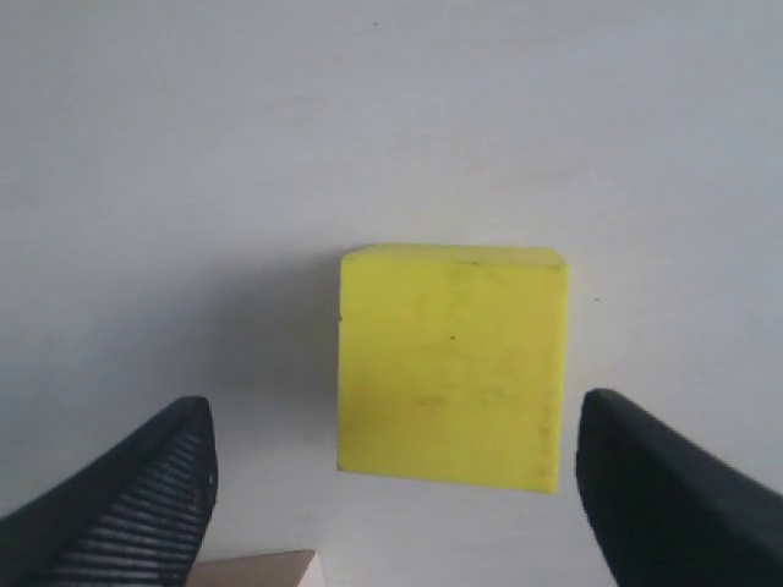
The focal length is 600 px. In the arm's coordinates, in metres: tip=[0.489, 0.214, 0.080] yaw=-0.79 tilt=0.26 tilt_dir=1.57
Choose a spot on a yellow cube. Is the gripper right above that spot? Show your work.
Yellow cube: at (453, 330)
Where the gripper would land: (422, 370)
Gap right in the picture ≈ 0.008 m
Gap up in the picture ≈ 0.011 m
Picture right, in the arm's axes = (cos(yaw), sin(yaw)) = (cos(-0.79), sin(-0.79)) = (0.704, -0.710)
Picture up, in the arm's axes = (-sin(yaw), cos(yaw)) = (0.710, 0.704)
Move = gap right × picture right + gap up × picture up = 0.008 × (0.704, -0.710) + 0.011 × (0.710, 0.704) = (0.013, 0.002) m
Goal = tip + move = (0.489, 0.214) + (0.013, 0.002) = (0.502, 0.216) m
Distance to move = √(0.013² + 0.002²) = 0.013 m
Lined up (within 0.02 m)? 0.013 < 0.02, so yes
